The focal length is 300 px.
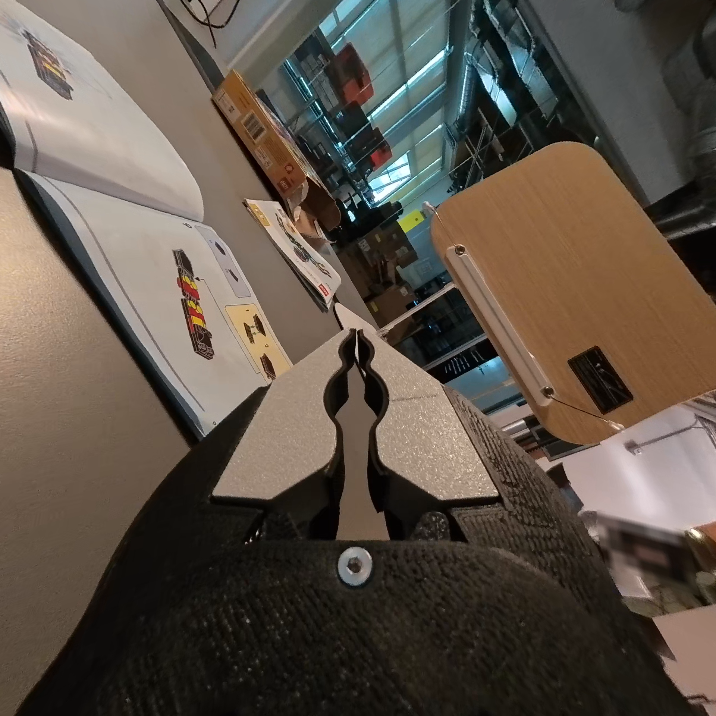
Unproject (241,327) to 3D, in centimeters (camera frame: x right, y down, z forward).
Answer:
(-7.4, -1.9, 19.1)

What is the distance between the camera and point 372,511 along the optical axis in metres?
0.223

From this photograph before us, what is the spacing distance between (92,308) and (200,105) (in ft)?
1.166

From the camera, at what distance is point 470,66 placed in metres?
3.947

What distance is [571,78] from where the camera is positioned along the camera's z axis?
2157 millimetres

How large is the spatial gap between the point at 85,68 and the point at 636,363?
540mm

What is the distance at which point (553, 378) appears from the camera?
347mm

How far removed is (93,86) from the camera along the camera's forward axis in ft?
0.570

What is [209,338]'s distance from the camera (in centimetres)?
16.2

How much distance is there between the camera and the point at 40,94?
133 mm

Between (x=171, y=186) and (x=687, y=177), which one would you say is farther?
(x=687, y=177)

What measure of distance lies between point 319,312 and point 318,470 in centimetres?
27.9

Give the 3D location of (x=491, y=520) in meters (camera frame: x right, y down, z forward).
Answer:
(0.027, 0.033, 0.060)

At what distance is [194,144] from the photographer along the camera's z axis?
27.8 cm

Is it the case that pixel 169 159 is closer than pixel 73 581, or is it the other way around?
pixel 73 581

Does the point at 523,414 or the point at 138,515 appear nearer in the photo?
the point at 138,515

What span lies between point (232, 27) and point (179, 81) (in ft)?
11.018
